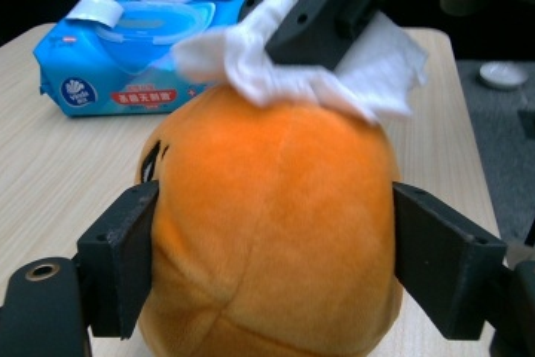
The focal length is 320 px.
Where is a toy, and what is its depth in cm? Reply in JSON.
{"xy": [271, 207], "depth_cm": 7.1}
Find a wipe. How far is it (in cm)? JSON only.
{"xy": [375, 67], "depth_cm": 9.9}
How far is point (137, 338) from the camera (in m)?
0.171
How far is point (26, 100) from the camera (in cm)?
35.6
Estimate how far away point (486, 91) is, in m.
1.281
